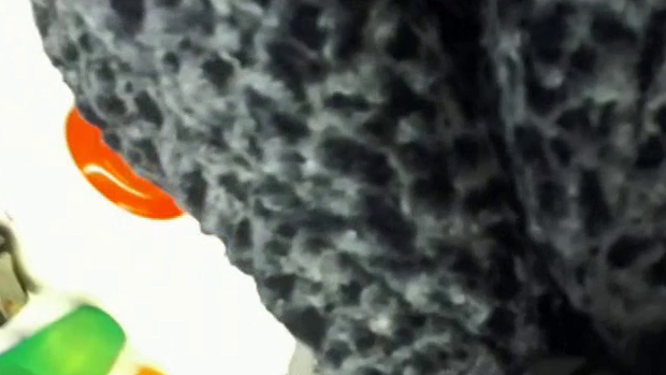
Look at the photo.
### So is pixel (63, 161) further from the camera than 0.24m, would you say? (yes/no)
yes

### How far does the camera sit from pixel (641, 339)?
About 12cm.

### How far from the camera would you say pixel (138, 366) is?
I'd say 72cm.

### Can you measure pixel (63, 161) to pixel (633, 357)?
Straight line: 52cm.

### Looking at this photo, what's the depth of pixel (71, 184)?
Pixel (71, 184) sits about 60cm away.

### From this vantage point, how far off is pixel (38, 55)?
Somewhere near 54cm.

